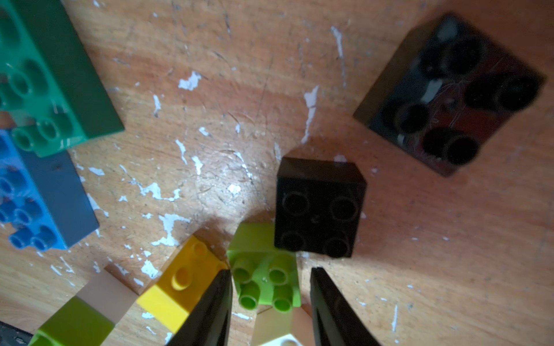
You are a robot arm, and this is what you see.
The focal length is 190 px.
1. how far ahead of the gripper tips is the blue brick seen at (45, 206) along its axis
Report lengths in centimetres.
about 1.9 cm
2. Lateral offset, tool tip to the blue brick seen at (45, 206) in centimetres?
left: 11.9 cm
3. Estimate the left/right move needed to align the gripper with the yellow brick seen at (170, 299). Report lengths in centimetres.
left: 4.7 cm
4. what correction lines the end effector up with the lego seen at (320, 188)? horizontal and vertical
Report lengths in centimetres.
right: 1.7 cm; up: 5.0 cm
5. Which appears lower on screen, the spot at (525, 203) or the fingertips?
the fingertips
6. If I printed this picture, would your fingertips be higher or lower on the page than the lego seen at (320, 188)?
lower
